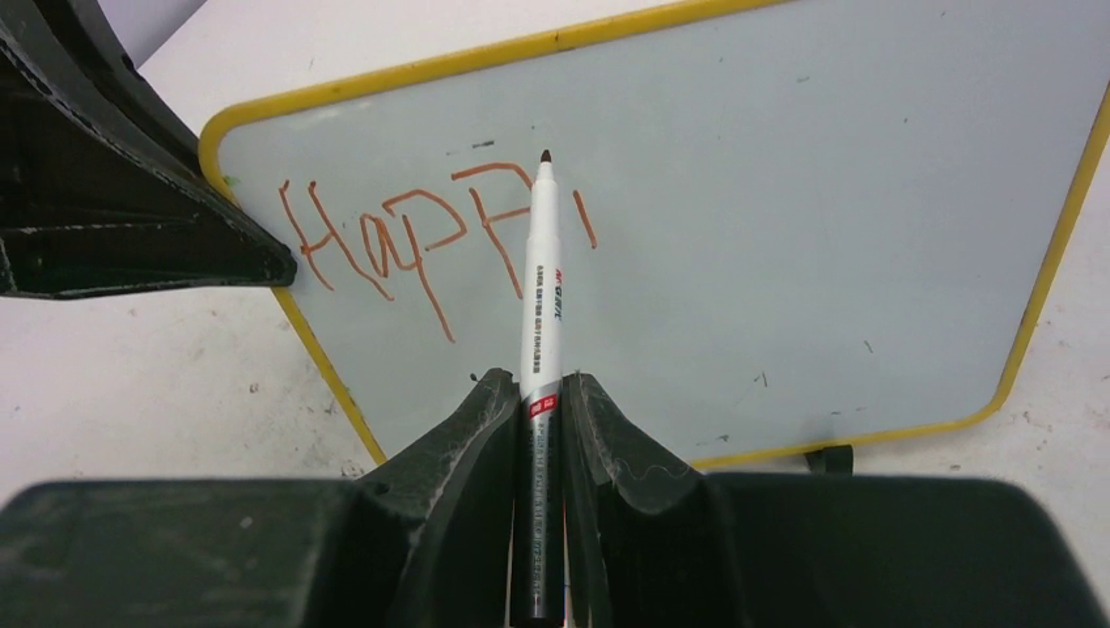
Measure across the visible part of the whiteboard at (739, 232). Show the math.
Actual span ≈ 28.9 cm
Endpoints: (280, 238), (1068, 229)
Span in pixels = √((1068 − 280)² + (238 − 229)²) = 788 px
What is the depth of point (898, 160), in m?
0.190
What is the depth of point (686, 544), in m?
0.036
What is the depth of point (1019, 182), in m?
0.197
